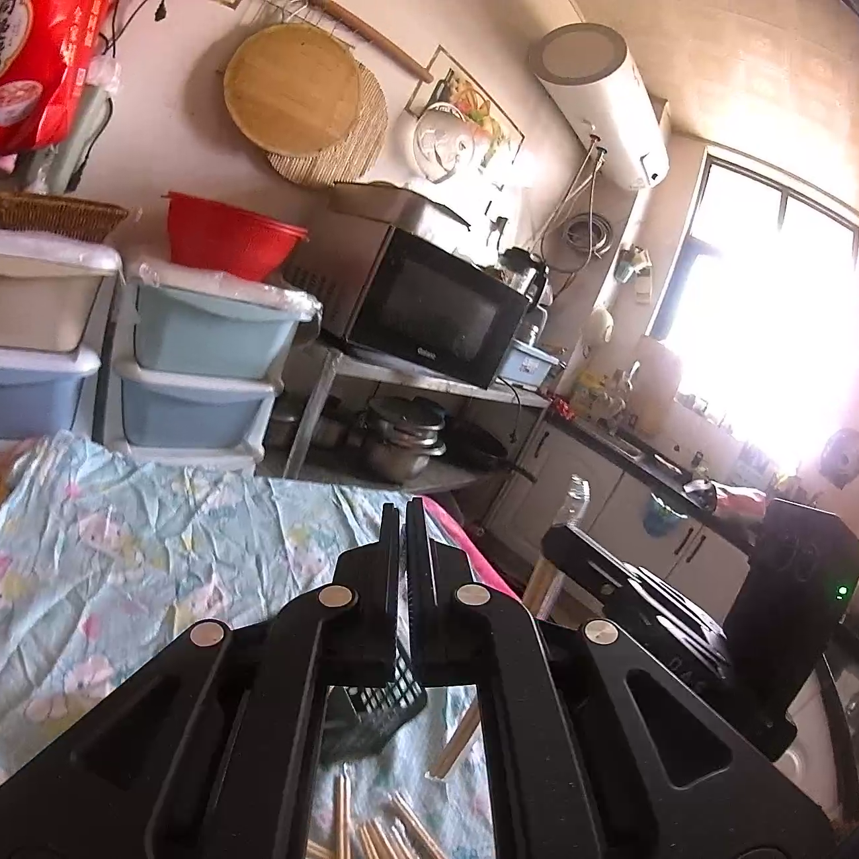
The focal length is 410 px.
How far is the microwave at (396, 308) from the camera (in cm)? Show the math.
Physical size: about 25.4 cm
Edge pixels: (376, 351), (428, 241)
Apparent size = sqrt((428 - 376)^2 + (351 - 241)^2) = 122 px
Depth = focal length * physical size / apparent size = 410 * 25.4 / 122 = 85.4 cm
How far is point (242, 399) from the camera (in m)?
0.71
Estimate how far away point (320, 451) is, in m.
1.16
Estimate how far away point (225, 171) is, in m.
0.76
